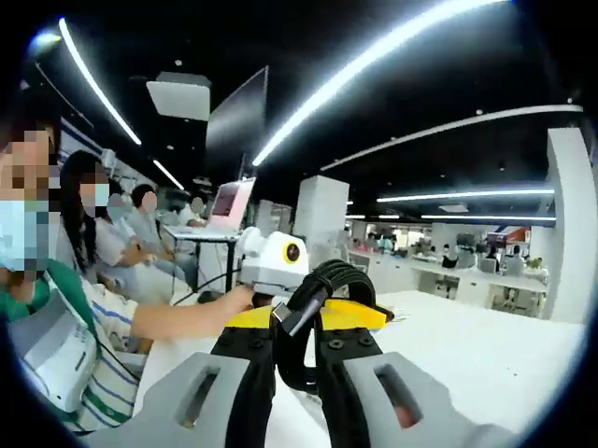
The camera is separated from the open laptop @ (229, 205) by 0.85 meters.
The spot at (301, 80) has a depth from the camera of 2.05 meters.
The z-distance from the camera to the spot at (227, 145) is 0.81 meters.
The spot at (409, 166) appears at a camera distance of 3.63 meters.
